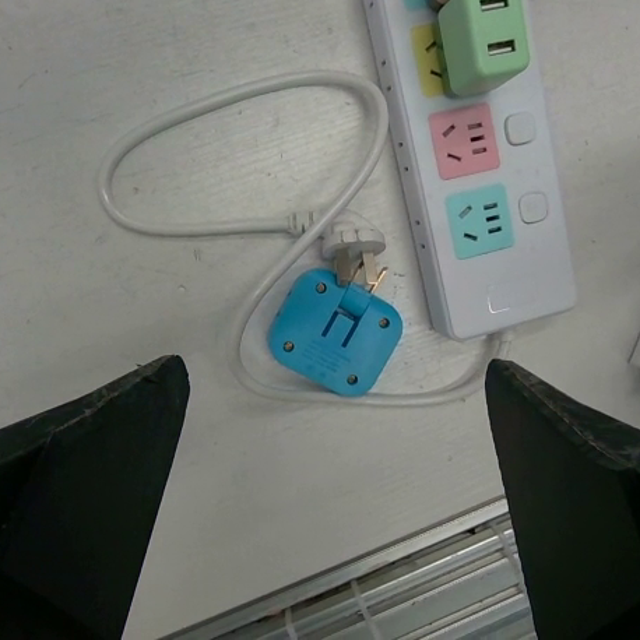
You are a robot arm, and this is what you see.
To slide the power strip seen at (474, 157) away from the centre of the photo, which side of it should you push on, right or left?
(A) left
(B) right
(A) left
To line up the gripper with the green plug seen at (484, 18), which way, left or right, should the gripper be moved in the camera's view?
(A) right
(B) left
(A) right
